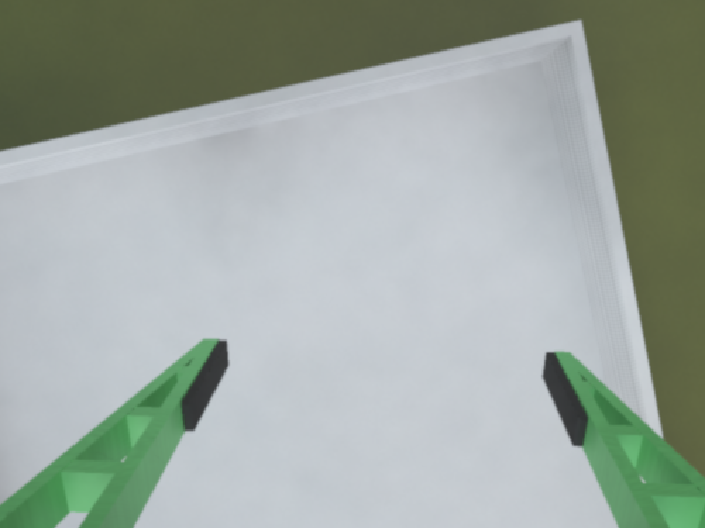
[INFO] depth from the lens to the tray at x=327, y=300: 18.5 cm
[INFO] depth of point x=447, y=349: 18.6 cm
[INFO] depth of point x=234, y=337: 18.5 cm
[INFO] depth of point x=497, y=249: 18.4 cm
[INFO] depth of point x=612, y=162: 18.5 cm
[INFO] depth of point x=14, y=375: 18.5 cm
